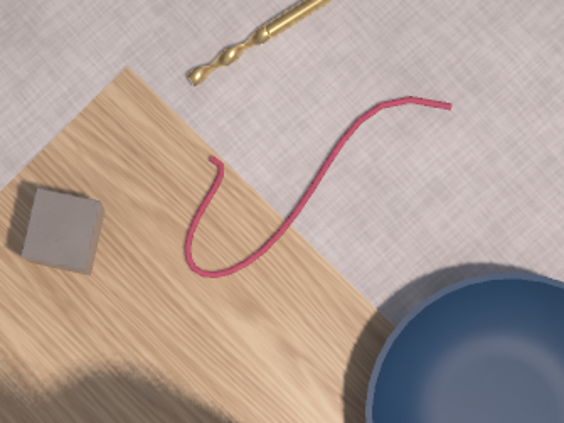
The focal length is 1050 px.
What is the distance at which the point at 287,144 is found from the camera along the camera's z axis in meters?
0.534

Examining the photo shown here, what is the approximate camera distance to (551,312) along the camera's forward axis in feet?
1.696

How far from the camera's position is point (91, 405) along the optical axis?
0.505 meters

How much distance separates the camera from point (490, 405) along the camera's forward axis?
1.703 ft

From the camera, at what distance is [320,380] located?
51.7 cm
